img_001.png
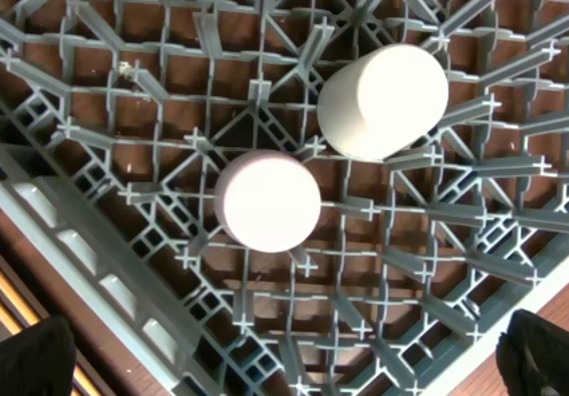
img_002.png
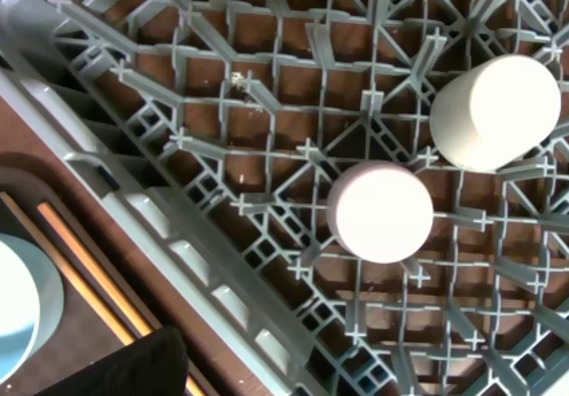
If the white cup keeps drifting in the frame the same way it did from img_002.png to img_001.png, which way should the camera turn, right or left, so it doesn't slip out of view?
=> left
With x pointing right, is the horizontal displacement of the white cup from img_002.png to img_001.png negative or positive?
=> negative
